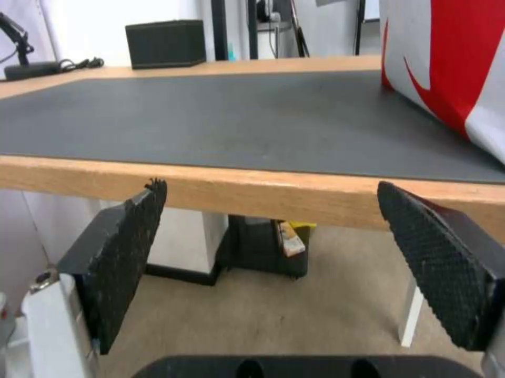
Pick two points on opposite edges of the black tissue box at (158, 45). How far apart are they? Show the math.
Real size: about 22.4 cm
Opposite edges: (129, 48), (204, 41)
Apparent size = sqrt((204 - 129)^2 + (48 - 41)^2) = 75 px
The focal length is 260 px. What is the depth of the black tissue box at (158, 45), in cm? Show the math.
Distance from the camera = focal length * real size / apparent size = 260 * 22.4 / 75 = 77.7 cm
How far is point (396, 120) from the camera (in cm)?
30.9
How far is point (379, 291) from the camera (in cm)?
111.7
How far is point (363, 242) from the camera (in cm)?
135.4
